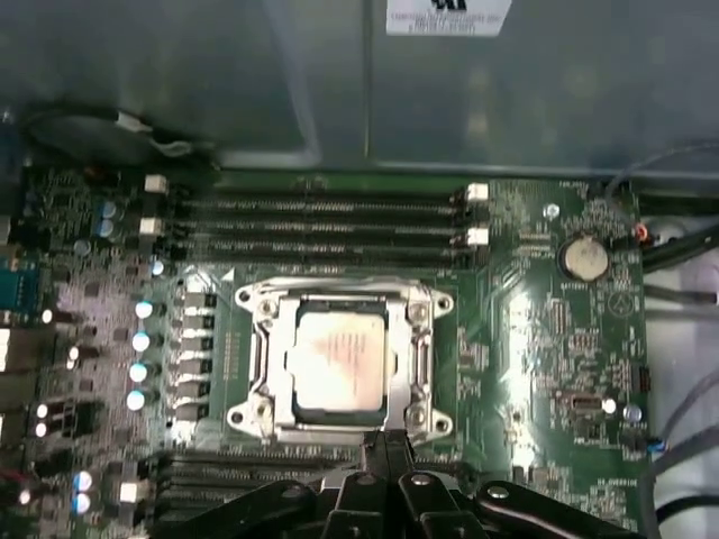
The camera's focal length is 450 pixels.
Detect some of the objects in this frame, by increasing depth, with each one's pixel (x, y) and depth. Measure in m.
black cable: [625, 174]; 0.191 m
black cable: [648, 502]; 0.192 m
cylindrical capacitor: [83, 481]; 0.194 m
cylindrical capacitor: [76, 353]; 0.198 m
black cable: [169, 144]; 0.198 m
cylindrical capacitor: [136, 400]; 0.198 m
cylindrical capacitor: [49, 316]; 0.200 m
cylindrical capacitor: [139, 372]; 0.200 m
black RAM slot: [282, 462]; 0.201 m
cylindrical capacitor: [140, 341]; 0.201 m
black cable: [675, 506]; 0.203 m
cylindrical capacitor: [145, 309]; 0.203 m
metal CPU socket bracket: [408, 309]; 0.205 m
green motherboard: [539, 380]; 0.206 m
black RAM slot: [365, 238]; 0.214 m
black RAM slot: [230, 254]; 0.214 m
black RAM slot: [388, 217]; 0.215 m
black RAM slot: [218, 194]; 0.217 m
black cable: [649, 290]; 0.223 m

